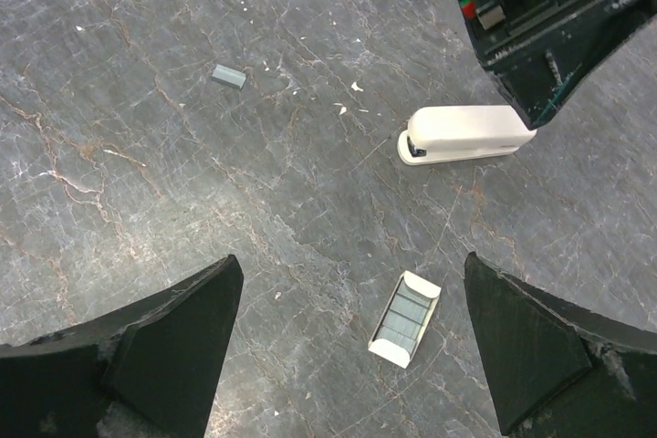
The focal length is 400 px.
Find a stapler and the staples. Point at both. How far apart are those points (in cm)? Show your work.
Stapler: at (468, 132), depth ≈ 28.7 cm
Staples: at (229, 76), depth ≈ 31.9 cm
Difference in the image plane ≈ 19.2 cm
Depth difference = 31.9 - 28.7 = 3.2 cm
Distance = √(difference in the image plane² + depth difference²) = √(19.2² + 3.2²) = 19.5 cm
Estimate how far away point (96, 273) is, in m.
0.275
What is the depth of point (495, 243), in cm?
31.9
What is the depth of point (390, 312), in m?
0.285
